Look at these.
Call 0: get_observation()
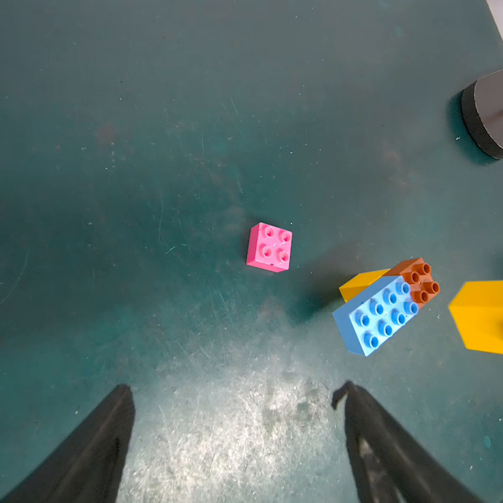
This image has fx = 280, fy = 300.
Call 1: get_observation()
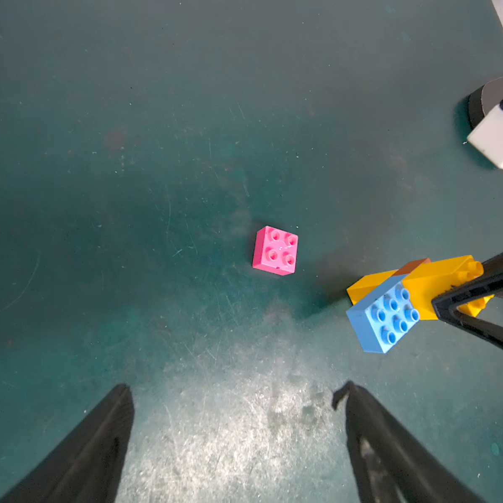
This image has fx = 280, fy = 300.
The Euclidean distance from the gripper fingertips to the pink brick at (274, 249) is 146mm.
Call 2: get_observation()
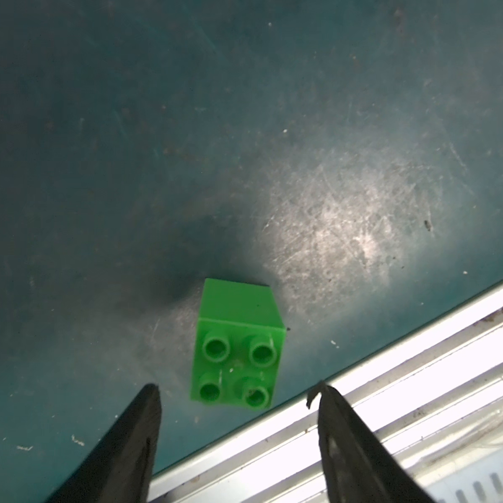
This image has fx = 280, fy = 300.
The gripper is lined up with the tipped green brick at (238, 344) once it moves 0mm left and 17mm up.
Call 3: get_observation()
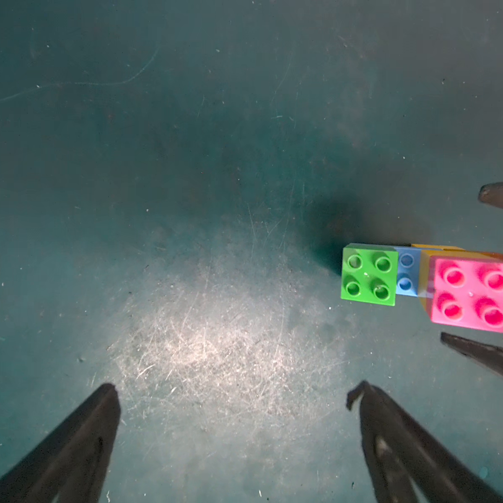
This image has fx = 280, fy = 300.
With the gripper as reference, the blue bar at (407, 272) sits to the right.
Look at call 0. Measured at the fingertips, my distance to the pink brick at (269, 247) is 143mm.
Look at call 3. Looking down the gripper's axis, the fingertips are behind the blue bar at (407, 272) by 92mm.
